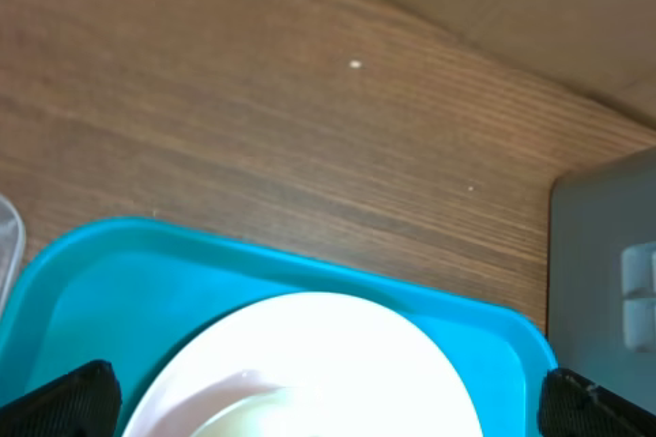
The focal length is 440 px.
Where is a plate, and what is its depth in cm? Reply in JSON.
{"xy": [321, 342], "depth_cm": 22.7}
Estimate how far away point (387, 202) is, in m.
0.28
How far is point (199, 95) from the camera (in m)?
0.26
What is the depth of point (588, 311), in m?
0.28
